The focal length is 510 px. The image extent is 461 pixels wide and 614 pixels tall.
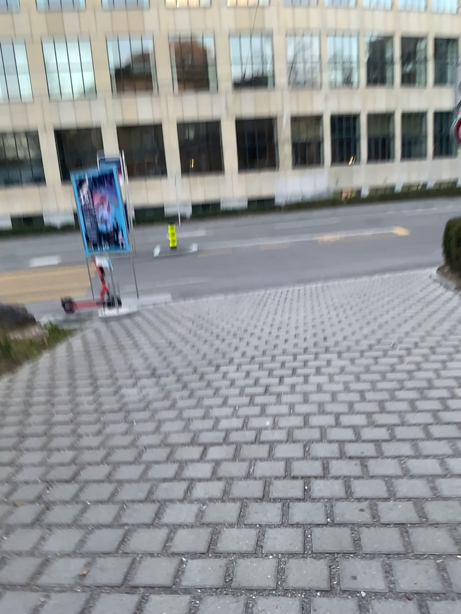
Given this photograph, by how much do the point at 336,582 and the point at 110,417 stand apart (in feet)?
7.14

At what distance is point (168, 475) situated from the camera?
9.06ft

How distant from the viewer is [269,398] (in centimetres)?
372

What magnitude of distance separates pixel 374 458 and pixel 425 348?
2.01 meters

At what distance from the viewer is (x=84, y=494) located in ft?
8.67

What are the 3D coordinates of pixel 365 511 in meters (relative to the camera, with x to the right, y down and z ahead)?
(0.60, 0.93, 2.28)

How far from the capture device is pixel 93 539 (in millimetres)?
2262

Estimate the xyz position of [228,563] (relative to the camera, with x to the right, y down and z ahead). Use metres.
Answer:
(-0.01, 1.04, 2.02)

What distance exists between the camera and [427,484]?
8.00 ft

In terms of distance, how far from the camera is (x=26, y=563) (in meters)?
2.16

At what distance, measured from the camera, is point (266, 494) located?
8.14 feet

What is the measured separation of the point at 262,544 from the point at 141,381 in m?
2.46

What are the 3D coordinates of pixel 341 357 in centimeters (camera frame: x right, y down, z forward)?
(97, 50, 446)

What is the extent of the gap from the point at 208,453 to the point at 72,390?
5.84ft

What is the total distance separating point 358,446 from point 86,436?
5.65 feet

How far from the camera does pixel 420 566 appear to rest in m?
1.92

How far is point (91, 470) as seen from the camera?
289 centimetres
